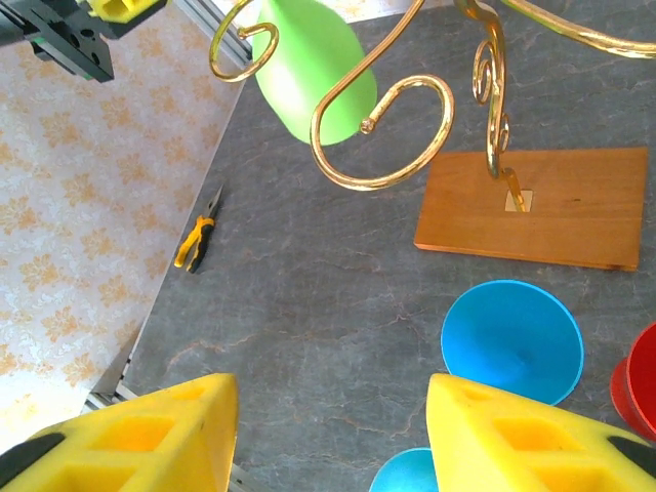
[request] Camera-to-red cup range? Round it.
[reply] 22 centimetres
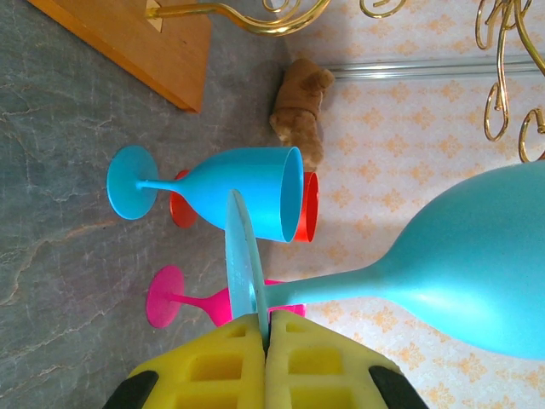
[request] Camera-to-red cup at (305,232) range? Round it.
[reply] 36 centimetres
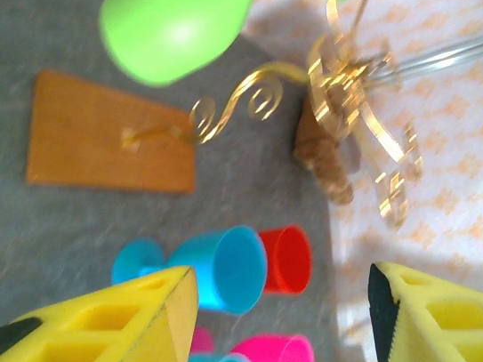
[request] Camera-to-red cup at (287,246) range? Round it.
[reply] 46 centimetres
